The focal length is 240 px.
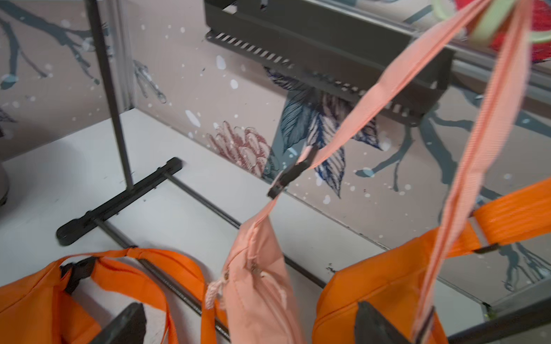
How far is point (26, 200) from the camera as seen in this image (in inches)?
17.48

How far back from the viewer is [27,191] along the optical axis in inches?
18.08

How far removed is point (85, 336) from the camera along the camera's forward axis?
0.966ft

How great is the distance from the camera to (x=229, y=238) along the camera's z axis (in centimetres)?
52.8

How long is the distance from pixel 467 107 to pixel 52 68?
0.960 m

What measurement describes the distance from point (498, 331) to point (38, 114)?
3.192ft

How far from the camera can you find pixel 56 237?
1.353 feet

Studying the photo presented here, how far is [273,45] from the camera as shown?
0.393 metres

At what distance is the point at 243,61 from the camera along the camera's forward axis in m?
0.607

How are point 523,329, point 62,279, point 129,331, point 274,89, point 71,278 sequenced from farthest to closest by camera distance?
point 274,89 → point 71,278 → point 62,279 → point 523,329 → point 129,331

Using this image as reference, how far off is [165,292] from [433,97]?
0.510m

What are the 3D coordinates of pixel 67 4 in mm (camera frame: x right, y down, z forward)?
(-528, -397, 552)

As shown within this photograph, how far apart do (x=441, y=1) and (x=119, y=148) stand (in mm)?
620

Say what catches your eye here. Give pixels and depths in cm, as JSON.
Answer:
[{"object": "pink bag", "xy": [260, 317], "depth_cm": 28.7}]

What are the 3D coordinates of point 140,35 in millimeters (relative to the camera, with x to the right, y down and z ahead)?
(-409, -385, 682)

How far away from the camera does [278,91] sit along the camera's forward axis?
60.9cm

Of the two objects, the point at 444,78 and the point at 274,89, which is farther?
the point at 274,89

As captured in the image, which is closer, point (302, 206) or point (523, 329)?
point (523, 329)
